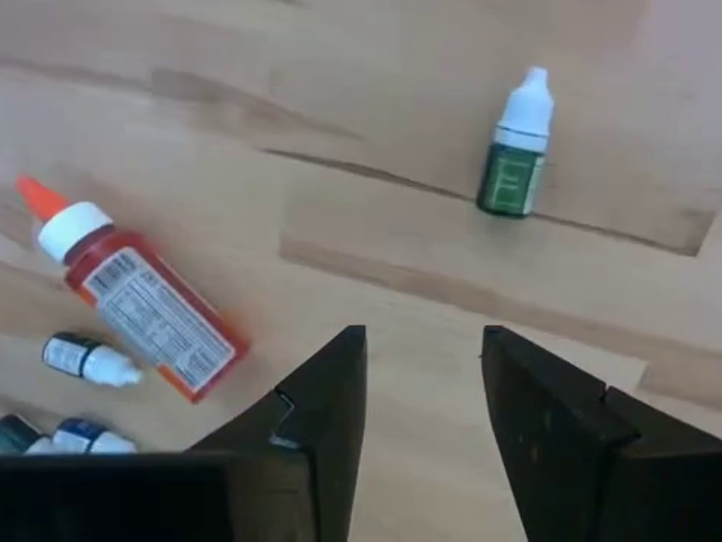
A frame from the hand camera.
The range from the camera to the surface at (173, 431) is 26.6 centimetres.
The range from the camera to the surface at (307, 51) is 18.1 centimetres.
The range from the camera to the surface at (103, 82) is 20.9 centimetres.
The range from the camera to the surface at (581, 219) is 17.2 centimetres.
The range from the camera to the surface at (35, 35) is 21.0 centimetres.
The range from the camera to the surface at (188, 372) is 20.5 centimetres.
